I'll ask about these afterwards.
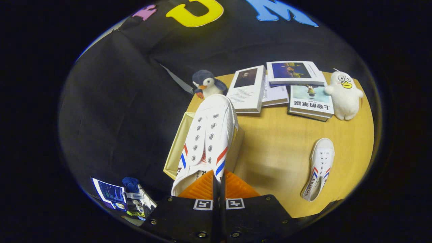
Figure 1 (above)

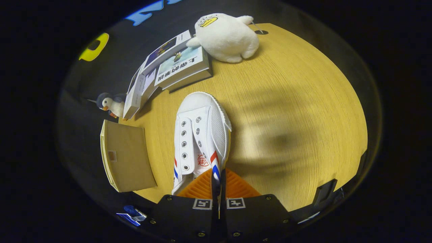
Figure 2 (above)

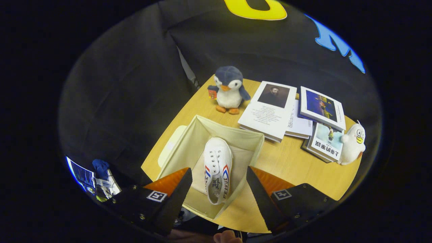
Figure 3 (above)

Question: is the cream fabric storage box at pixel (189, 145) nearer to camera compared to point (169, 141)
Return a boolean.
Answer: True

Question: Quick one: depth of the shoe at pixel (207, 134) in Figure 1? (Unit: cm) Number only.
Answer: 14.9

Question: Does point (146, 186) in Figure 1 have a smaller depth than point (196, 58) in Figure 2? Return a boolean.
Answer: False

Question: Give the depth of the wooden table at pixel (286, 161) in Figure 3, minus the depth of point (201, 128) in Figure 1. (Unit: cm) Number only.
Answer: 16.5

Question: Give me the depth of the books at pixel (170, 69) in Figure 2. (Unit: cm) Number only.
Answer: 25.0

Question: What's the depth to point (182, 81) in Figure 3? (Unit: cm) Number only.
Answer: 82.6

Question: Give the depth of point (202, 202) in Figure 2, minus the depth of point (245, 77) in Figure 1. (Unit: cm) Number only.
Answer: -40.8

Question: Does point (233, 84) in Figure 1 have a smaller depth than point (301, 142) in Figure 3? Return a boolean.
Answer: False

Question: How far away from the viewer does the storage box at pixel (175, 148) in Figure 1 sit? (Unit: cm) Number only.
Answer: 38.3

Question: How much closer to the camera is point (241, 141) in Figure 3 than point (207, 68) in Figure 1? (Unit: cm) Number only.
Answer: 41.8

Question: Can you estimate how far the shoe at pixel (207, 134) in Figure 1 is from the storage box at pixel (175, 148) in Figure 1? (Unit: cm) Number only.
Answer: 28.9

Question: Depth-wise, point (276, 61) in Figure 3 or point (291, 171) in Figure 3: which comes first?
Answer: point (291, 171) in Figure 3

